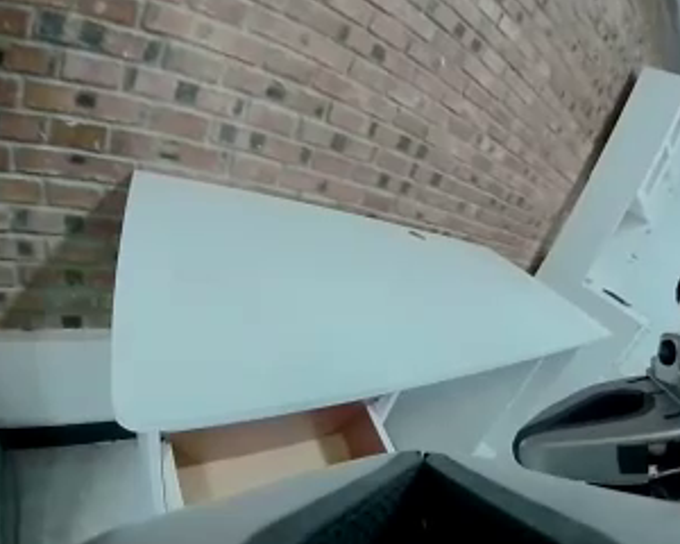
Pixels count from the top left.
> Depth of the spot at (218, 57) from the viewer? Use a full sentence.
Along the camera's viewing axis, the spot at (218, 57) is 63.1 cm out.
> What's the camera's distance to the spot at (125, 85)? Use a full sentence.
The spot at (125, 85) lies at roughly 58.0 cm from the camera.
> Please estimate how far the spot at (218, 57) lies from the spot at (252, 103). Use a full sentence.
The straight-line distance between the spot at (218, 57) and the spot at (252, 103) is 11.6 cm.
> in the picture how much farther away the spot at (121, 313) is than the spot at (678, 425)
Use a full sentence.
Seen from the camera, the spot at (121, 313) lies further off than the spot at (678, 425) by about 19.6 cm.
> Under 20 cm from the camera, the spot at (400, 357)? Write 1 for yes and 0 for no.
0
